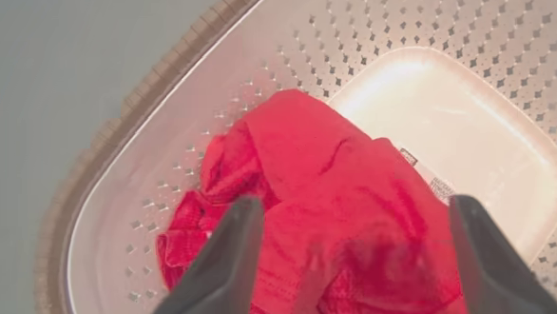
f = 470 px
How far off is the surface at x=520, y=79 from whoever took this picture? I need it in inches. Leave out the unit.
10.0

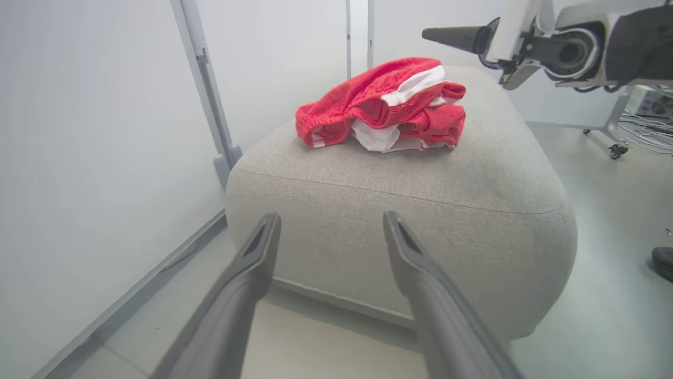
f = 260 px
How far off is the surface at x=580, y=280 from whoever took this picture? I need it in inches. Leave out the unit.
23.5

